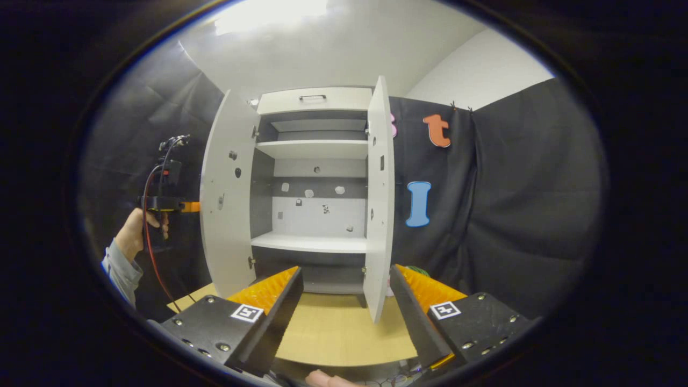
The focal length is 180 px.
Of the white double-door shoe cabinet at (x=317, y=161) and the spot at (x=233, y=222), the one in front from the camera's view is the spot at (x=233, y=222).
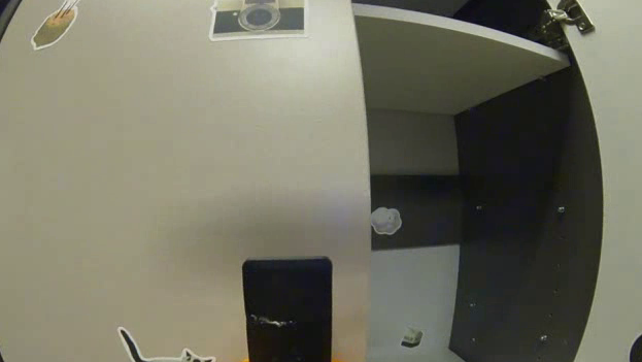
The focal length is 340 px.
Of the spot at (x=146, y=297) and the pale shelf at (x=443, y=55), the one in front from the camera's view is the spot at (x=146, y=297).
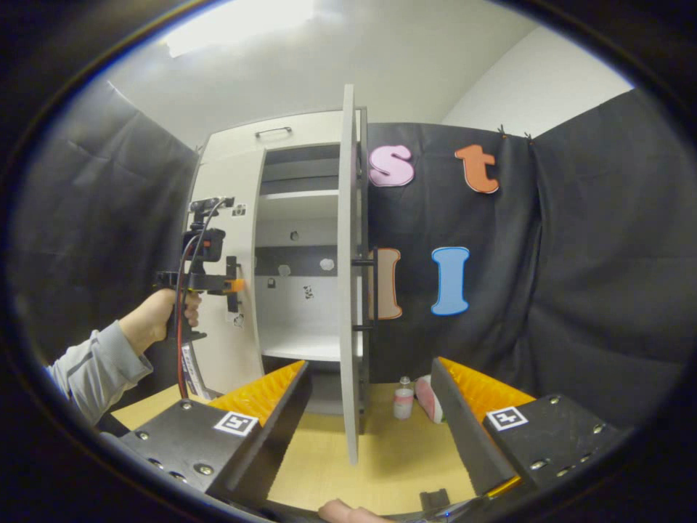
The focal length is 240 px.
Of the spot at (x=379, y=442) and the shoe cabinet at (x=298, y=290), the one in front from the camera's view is the spot at (x=379, y=442).
